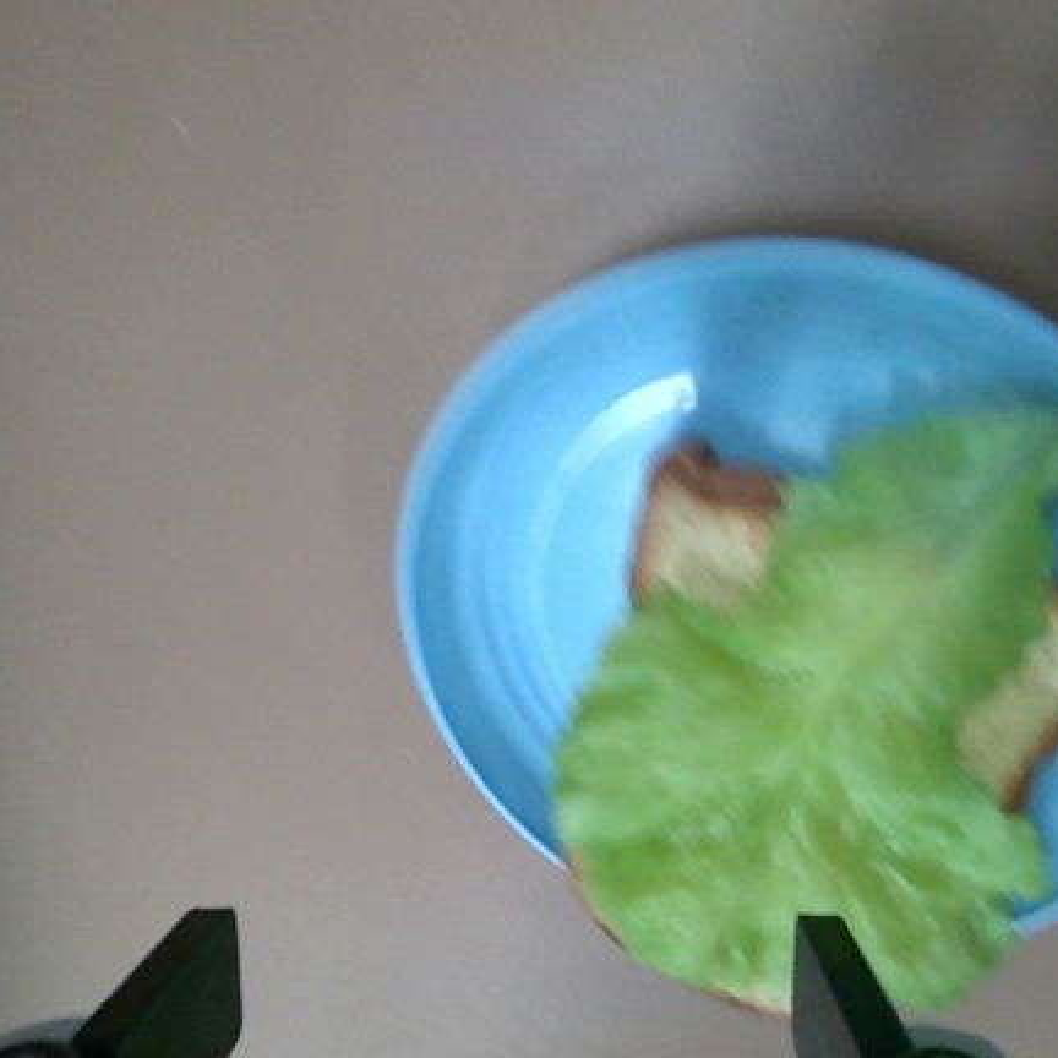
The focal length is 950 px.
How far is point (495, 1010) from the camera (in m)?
0.383
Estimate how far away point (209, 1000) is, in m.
0.138
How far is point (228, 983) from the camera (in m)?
0.147
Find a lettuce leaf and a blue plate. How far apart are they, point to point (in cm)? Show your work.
Lettuce leaf: at (760, 772), depth ≈ 19.9 cm
Blue plate: at (775, 348), depth ≈ 21.4 cm
Difference across the image ≈ 9.3 cm
Depth difference = 21.4 - 19.9 = 1.5 cm
Straight-line distance = sqrt(difference across the image^2 + depth difference^2) = sqrt(9.3^2 + 1.5^2) = 9.4 cm
